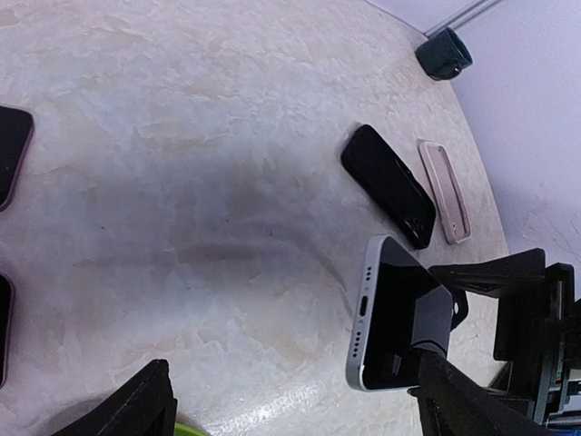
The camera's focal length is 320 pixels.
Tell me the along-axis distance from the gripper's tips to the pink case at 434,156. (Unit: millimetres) 377 mm
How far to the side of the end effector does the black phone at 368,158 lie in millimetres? Right 83 mm
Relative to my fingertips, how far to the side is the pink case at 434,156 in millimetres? Right 216 mm
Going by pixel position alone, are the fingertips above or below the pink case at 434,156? Below
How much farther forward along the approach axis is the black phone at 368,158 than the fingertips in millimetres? 270 mm
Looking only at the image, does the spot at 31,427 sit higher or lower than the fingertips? Lower
